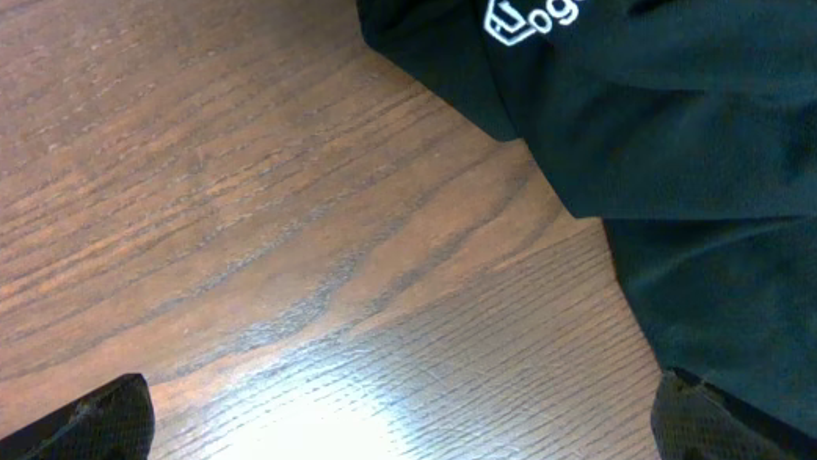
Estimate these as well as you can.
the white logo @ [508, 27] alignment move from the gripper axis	Right by 4 cm; up by 6 cm.
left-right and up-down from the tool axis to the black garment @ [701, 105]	Right by 12 cm; up by 3 cm.
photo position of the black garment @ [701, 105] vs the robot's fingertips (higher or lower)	Higher.
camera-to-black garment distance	21 cm.
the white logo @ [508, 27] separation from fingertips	16 cm.
